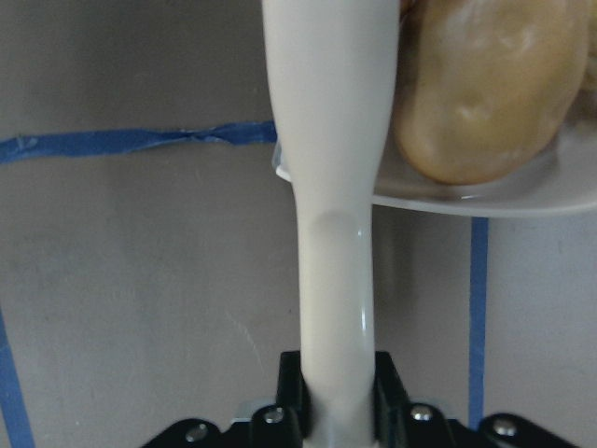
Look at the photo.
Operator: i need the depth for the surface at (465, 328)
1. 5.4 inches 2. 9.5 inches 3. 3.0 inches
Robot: 2. 9.5 inches
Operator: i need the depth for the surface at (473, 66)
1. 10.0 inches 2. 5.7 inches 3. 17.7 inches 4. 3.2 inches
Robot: 2. 5.7 inches
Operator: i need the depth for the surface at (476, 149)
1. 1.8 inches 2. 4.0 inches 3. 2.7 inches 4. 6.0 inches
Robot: 4. 6.0 inches
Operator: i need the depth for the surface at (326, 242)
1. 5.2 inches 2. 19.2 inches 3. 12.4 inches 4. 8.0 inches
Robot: 1. 5.2 inches
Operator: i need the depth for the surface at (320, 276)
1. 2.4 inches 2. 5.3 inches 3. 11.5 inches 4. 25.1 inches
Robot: 2. 5.3 inches
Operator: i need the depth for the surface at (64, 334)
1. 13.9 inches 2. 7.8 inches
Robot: 2. 7.8 inches
